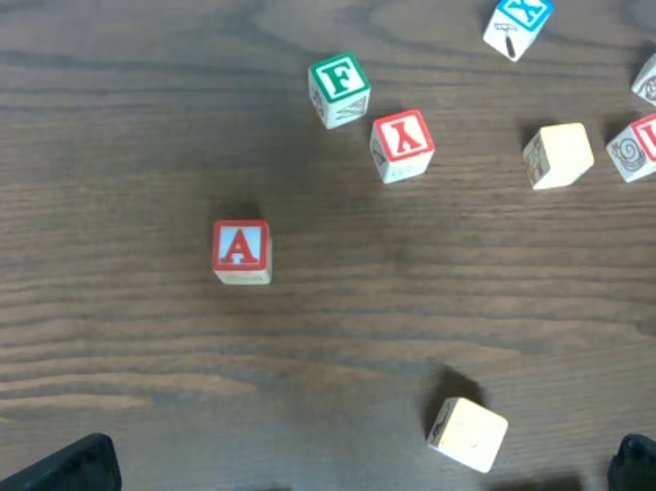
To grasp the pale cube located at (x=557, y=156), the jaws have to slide right.
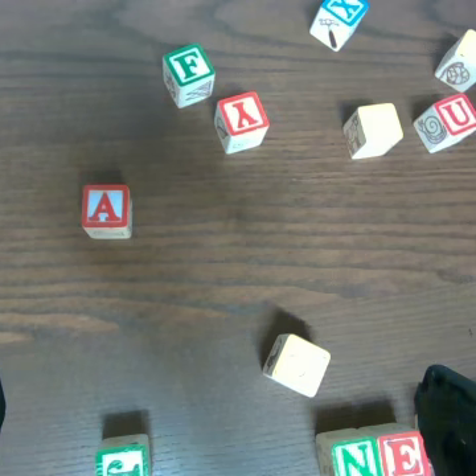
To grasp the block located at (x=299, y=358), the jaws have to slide right.
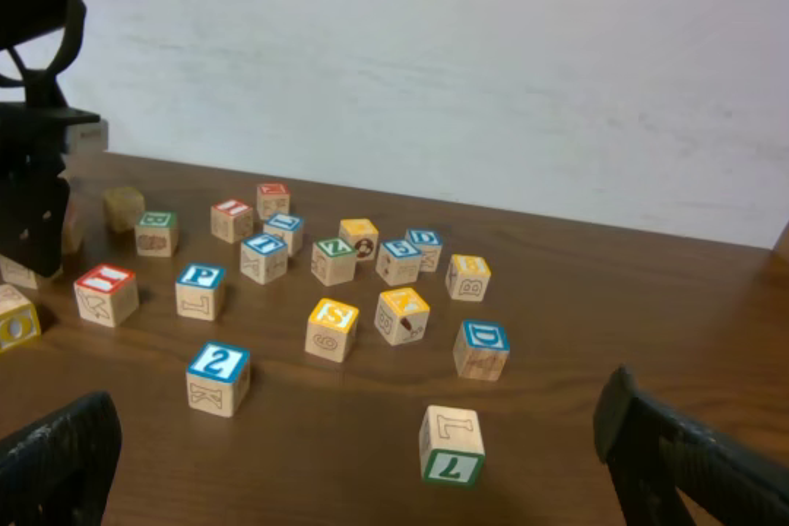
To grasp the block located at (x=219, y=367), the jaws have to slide left.
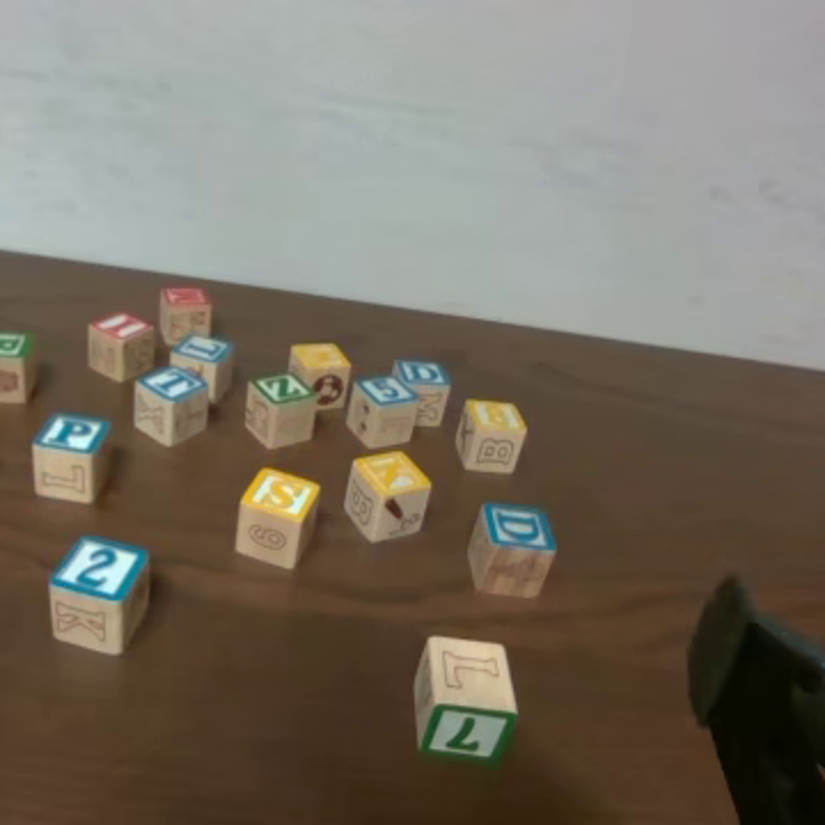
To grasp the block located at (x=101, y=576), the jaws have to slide left.
